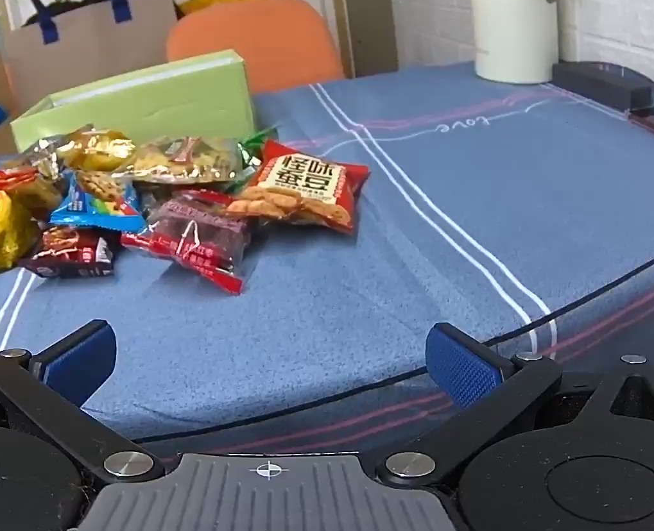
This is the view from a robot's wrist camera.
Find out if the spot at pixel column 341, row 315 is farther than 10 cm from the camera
yes

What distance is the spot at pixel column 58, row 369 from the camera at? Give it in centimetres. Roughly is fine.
9 cm

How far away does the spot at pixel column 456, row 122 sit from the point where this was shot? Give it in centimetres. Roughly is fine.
50 cm

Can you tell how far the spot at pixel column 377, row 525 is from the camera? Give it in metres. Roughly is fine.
0.05 m

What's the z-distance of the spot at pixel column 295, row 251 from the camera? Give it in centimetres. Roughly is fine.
32 cm

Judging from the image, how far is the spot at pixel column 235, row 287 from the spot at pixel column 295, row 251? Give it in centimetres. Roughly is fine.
5 cm

